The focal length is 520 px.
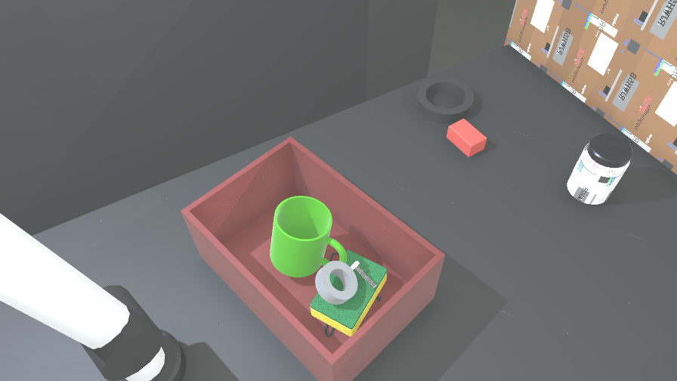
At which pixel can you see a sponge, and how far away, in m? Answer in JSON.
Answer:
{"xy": [358, 303], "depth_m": 0.706}

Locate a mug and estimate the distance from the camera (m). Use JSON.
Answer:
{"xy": [304, 226], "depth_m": 0.780}

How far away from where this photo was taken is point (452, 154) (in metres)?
0.924

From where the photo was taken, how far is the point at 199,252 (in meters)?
0.788

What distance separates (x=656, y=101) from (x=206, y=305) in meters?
0.797

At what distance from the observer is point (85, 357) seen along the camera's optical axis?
70.6 centimetres

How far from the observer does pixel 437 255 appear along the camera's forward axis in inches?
25.81

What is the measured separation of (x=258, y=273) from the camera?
77.9 centimetres

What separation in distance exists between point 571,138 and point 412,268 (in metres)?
0.437

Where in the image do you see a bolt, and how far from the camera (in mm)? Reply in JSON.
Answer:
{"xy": [363, 274], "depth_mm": 718}

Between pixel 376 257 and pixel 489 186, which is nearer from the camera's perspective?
pixel 376 257

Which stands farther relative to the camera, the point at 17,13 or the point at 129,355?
the point at 17,13

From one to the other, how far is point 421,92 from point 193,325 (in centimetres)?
58.8

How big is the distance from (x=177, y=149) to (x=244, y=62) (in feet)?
0.873

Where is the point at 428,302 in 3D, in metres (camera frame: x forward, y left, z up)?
(0.743, -0.130, -0.161)

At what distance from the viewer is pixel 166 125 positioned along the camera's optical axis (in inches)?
45.69

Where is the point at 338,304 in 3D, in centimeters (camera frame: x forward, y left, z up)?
(69.6, 0.1, -15.3)

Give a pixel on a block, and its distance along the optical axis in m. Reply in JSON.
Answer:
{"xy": [466, 137], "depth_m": 0.906}

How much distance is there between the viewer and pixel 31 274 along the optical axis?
42.5cm

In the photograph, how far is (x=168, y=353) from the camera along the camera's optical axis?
2.203 feet

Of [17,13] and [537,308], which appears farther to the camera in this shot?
[17,13]
